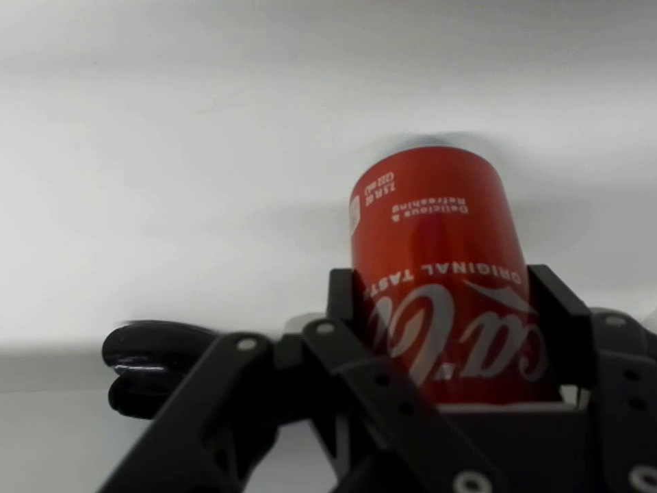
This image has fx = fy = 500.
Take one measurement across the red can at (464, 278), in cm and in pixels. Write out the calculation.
Actual span ≈ 5.0 cm
Opposite edges: (359, 306), (524, 263)
Span in pixels = √((524 - 359)² + (306 - 263)²) = 171 px
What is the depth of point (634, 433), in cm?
8.1
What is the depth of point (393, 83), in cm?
16.8
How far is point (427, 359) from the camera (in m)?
0.125
